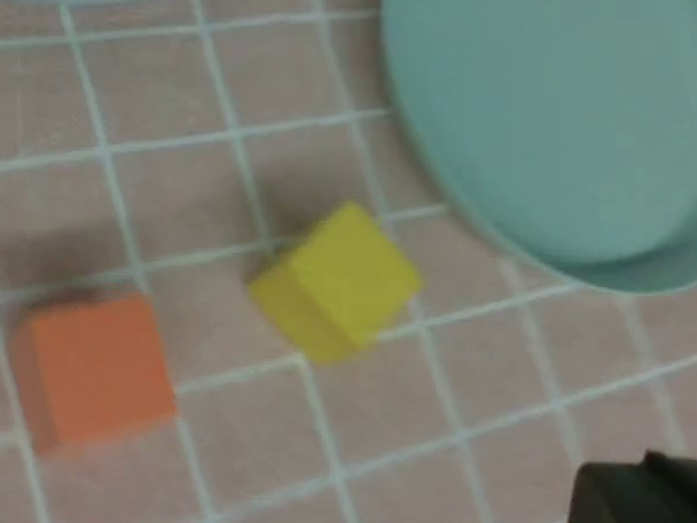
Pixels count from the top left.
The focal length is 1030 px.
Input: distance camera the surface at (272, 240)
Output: About 38.0 centimeters from the camera.
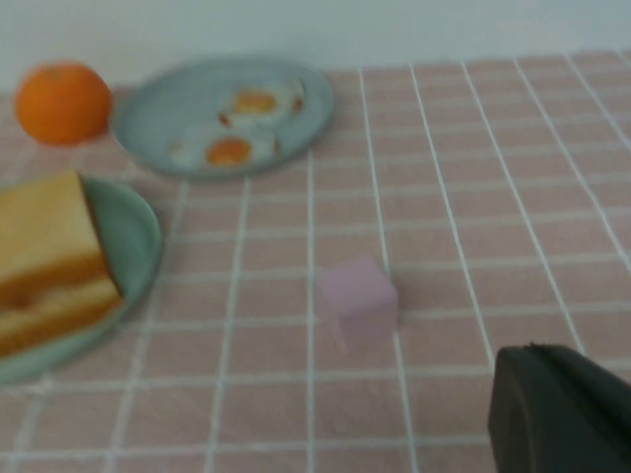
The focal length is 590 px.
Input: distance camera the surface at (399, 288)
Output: About 35.8 centimeters from the camera.
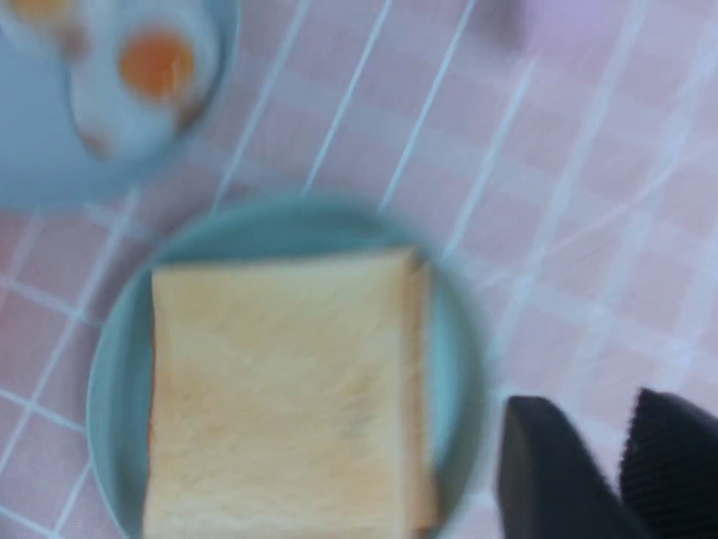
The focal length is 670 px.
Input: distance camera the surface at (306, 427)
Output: About 30.4 centimeters from the camera.
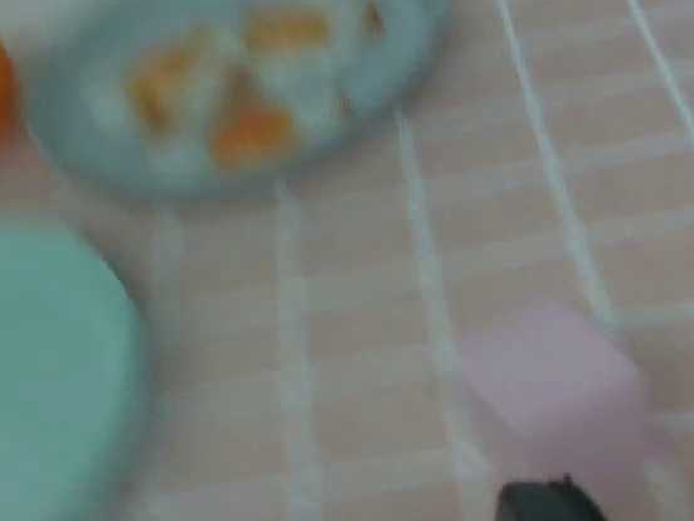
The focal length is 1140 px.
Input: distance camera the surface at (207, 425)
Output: About 36.9 centimeters from the camera.
